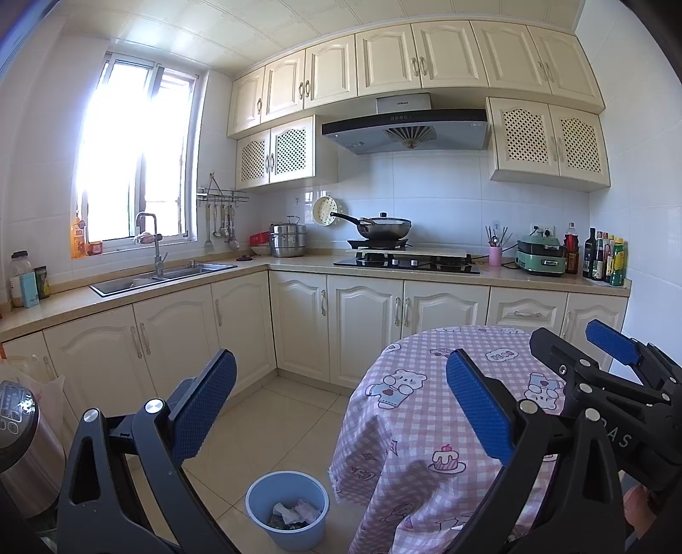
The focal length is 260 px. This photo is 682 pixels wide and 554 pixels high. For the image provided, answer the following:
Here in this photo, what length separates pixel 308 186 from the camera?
1931 millimetres

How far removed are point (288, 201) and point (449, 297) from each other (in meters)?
1.511

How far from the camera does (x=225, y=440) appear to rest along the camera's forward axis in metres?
1.040

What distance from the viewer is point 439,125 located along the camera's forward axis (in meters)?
1.105

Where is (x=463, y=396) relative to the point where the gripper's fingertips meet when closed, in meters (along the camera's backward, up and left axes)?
(0.031, -0.018, -0.055)

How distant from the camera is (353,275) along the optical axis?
4.295ft

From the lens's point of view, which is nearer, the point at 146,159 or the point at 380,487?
the point at 380,487

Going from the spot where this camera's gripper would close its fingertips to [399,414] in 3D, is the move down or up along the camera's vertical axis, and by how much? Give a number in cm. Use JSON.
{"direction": "down", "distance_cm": 18.3}

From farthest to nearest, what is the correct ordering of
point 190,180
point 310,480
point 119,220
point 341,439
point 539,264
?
point 190,180, point 119,220, point 539,264, point 310,480, point 341,439

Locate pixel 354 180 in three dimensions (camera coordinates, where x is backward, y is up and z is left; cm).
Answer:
(-181.5, 69.9, -10.2)

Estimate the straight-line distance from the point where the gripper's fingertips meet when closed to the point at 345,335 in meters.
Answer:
1.294

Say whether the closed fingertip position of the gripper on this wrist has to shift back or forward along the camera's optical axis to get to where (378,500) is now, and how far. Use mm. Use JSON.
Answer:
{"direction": "forward", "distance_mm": 194}

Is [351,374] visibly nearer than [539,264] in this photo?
No

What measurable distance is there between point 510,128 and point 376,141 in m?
0.821

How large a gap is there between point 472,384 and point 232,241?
6.780 feet

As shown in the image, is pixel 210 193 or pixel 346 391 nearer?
pixel 346 391

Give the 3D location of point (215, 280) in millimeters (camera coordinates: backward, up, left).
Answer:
(-1183, -12, 612)

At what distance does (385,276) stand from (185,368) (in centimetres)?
105.4

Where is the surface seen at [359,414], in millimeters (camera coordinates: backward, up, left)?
(-450, -259, -35)

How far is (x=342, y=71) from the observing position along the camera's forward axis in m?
1.259

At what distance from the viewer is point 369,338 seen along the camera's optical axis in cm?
133.4

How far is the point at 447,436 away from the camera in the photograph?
307 mm

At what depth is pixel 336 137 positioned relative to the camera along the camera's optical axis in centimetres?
139.1

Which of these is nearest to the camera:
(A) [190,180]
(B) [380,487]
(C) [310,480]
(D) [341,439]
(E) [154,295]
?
(B) [380,487]

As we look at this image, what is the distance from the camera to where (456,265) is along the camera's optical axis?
4.397 feet

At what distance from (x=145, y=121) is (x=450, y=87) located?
6.213 ft

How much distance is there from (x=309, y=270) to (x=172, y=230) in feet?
3.654
